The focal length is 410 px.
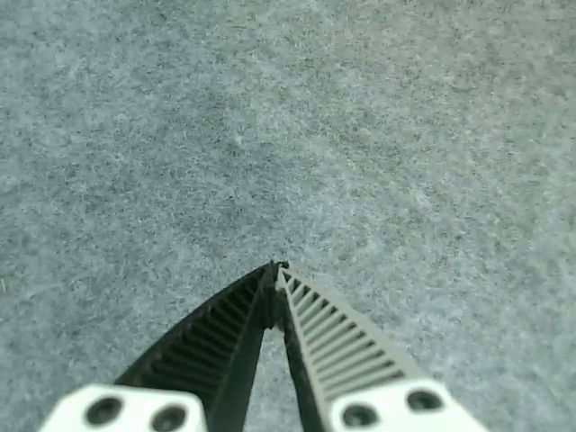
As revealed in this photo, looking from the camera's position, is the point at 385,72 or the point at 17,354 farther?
the point at 385,72

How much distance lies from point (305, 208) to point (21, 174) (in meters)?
0.131

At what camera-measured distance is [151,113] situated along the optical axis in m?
0.194

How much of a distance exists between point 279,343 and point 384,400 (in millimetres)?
100

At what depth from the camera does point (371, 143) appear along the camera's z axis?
7.53 inches

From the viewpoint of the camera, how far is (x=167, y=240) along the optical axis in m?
0.180

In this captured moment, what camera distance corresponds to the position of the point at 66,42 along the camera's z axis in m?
0.203

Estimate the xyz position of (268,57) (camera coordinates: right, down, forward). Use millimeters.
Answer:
(-10, -78, 202)

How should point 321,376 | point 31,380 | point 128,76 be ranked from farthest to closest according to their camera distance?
point 128,76 → point 31,380 → point 321,376

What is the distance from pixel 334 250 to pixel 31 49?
179mm

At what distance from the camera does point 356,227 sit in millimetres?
181

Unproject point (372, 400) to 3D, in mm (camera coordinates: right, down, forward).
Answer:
(15, 33, 73)

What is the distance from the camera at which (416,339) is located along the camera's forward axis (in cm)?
17.0

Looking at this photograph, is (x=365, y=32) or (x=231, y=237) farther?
(x=365, y=32)

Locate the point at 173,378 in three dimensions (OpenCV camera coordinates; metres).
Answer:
(-0.023, 0.033, 0.083)

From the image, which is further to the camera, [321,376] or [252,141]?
[252,141]

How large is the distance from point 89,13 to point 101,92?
46 millimetres

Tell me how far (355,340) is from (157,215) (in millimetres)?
120

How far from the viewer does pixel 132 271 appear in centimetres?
17.6

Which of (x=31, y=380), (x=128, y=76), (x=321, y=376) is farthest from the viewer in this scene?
(x=128, y=76)

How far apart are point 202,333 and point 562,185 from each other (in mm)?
177

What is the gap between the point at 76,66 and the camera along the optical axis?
0.656 feet

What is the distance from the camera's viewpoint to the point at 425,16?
20.9 cm
